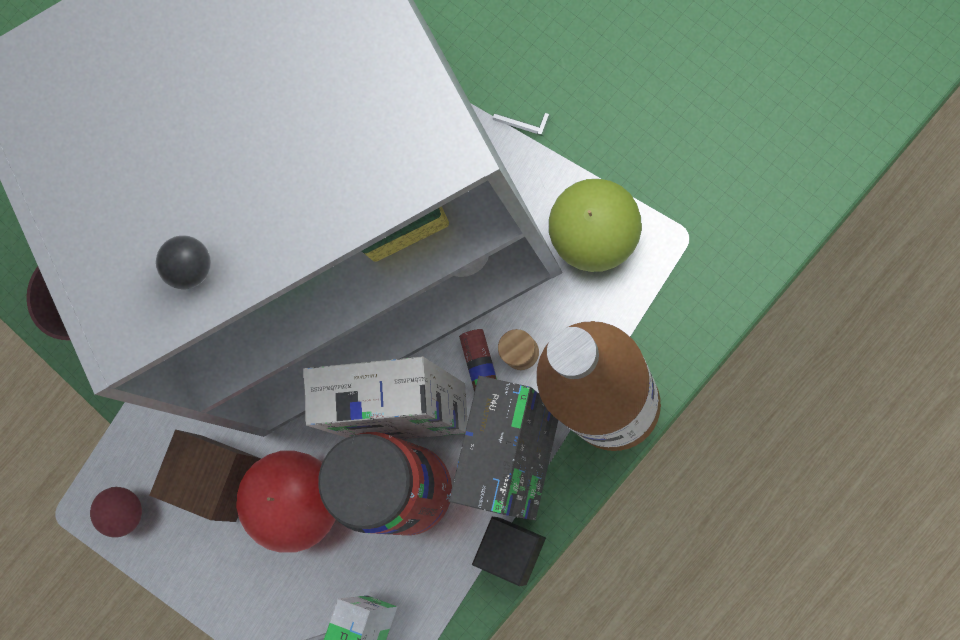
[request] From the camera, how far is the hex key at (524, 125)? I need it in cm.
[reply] 116.4
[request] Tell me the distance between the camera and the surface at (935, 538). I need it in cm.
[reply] 194.9
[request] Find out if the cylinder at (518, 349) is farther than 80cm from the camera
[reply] Yes
